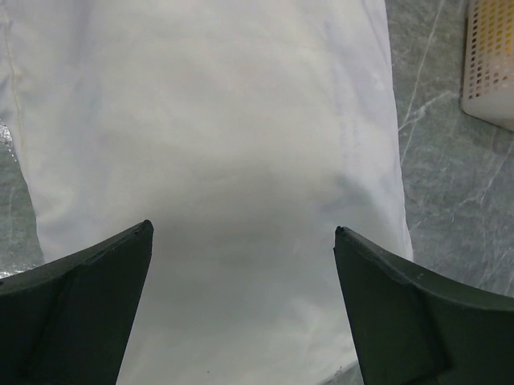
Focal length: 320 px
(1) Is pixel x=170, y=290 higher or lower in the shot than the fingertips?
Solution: lower
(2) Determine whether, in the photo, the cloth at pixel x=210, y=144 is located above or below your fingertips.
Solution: above
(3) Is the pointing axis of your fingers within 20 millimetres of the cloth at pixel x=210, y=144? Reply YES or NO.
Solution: NO
